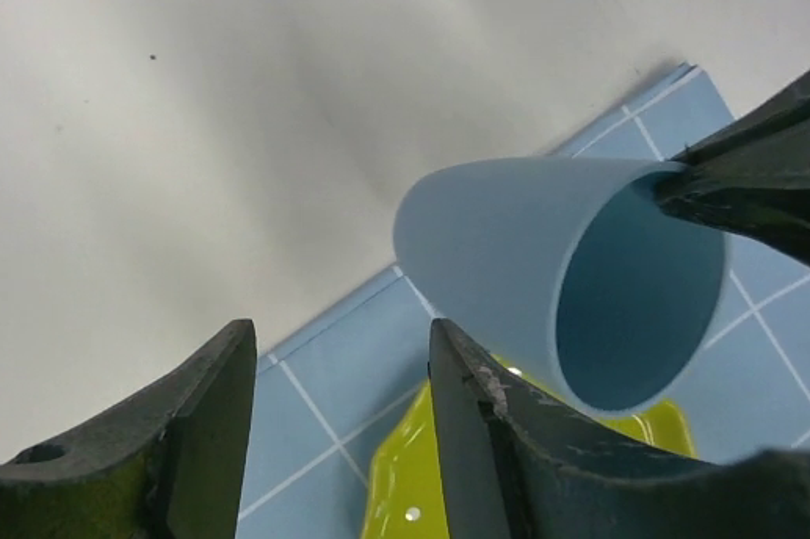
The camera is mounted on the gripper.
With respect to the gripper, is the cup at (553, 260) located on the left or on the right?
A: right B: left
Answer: A
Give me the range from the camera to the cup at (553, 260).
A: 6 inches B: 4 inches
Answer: A
